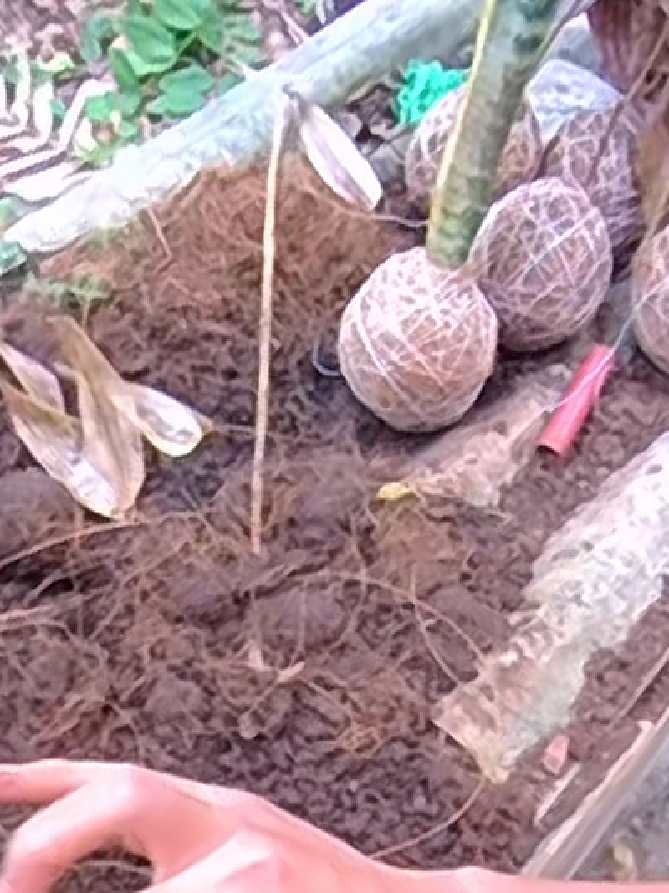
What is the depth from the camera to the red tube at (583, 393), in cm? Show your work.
Opposite edges: (611, 344), (548, 453)
Actual span across the line of sight ≈ 5.5 cm
Apparent span = √((611 - 548)² + (453 - 344)²) = 126 px
Focal length ≈ 1210 px
Distance from the camera = focal length × actual span / apparent span = 1210 × 5.5 / 126 = 52.8 cm
